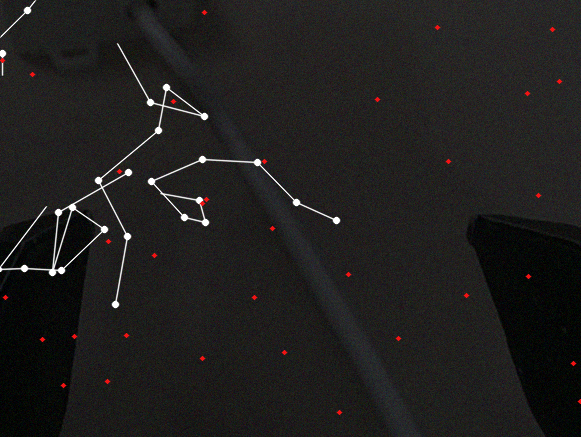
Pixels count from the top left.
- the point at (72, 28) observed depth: 18.0cm
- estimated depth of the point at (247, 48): 20.9cm
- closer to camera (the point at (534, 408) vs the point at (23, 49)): The point at (534, 408)
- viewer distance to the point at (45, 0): 17.0cm
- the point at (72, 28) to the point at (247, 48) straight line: 5.8cm
